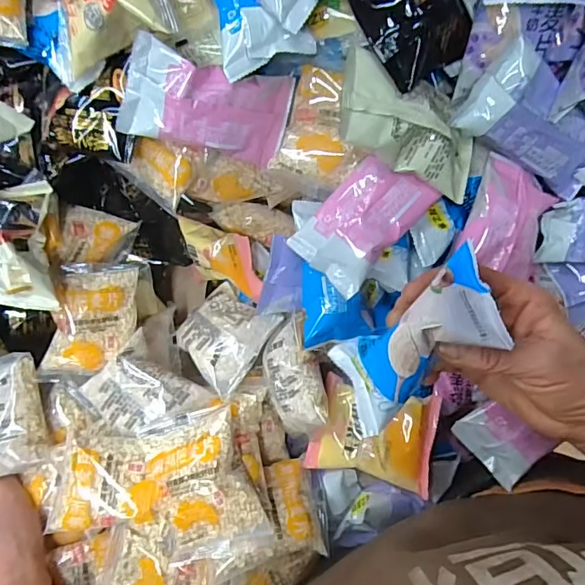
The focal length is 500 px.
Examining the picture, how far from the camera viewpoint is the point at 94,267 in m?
0.423

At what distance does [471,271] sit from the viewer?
272 mm

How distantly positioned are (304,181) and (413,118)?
97mm

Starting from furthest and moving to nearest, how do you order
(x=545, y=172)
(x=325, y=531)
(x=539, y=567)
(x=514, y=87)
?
(x=325, y=531)
(x=545, y=172)
(x=514, y=87)
(x=539, y=567)

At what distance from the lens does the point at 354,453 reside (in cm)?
40.4

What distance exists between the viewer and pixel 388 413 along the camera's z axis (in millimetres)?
292

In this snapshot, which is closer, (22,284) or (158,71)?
(158,71)

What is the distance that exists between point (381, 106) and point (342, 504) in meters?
0.326

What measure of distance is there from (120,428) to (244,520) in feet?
0.425

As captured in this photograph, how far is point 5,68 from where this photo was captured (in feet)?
1.285

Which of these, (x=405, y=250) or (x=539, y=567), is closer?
(x=539, y=567)

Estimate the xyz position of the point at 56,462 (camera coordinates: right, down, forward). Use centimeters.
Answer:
(-19.8, 14.3, 41.9)

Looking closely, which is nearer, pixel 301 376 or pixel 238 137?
pixel 238 137

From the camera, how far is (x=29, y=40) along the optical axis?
0.359m

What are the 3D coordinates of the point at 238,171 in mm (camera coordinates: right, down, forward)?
(-44, -99, 411)

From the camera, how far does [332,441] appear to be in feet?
1.360

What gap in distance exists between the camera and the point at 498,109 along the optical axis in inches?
13.22

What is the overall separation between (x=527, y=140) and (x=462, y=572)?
0.275 m

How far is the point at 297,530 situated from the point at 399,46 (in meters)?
0.358

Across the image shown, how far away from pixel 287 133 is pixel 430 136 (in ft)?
0.352

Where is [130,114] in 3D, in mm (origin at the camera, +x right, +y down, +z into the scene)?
(-115, -126, 353)

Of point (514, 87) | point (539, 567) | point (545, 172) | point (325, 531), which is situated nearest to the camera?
point (539, 567)

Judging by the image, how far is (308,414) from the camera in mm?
397
